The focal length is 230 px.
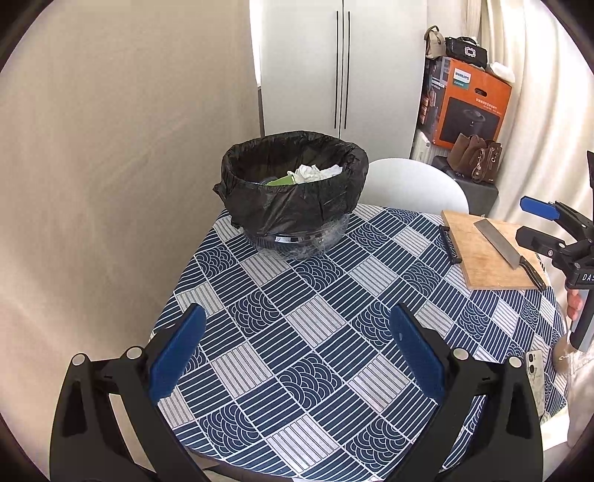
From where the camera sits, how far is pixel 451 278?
401 millimetres

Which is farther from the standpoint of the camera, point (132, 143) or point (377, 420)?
point (132, 143)

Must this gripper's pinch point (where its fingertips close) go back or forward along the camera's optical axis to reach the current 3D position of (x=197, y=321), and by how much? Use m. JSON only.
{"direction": "back", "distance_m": 0.031}

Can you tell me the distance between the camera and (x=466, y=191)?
0.909m

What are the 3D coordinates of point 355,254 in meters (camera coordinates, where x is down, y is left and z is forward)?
(0.026, -0.120, 0.458)

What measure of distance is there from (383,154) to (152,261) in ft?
4.695

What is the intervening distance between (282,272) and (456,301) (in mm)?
354

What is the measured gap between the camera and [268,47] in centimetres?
97.2

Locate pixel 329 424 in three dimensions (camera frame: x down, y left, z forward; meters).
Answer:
(0.256, -0.045, 0.241)

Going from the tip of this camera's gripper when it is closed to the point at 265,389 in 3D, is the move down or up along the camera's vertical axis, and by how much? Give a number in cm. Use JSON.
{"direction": "down", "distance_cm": 18.2}

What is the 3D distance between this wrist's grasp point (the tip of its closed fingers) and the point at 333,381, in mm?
240

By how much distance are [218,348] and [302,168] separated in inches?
14.13

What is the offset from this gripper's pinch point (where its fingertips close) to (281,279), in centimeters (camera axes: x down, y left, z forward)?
(3.5, 2.8, 28.9)

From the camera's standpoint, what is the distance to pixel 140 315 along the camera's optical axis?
0.503m

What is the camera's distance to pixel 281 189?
304 mm

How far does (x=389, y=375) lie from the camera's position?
287mm

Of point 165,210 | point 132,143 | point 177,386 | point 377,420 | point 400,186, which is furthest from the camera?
point 400,186

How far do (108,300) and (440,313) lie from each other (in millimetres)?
711

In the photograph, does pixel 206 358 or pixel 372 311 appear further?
pixel 372 311

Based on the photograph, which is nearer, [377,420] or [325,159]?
[377,420]

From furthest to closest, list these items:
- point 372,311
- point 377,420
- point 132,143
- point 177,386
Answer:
point 132,143, point 372,311, point 177,386, point 377,420

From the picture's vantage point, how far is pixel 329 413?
25.3 cm

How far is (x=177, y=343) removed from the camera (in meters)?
0.079

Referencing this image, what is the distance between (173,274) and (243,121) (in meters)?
0.844

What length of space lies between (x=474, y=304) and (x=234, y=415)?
1.579ft

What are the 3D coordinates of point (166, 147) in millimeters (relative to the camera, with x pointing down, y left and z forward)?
(-277, 383, 552)

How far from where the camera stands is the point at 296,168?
517mm
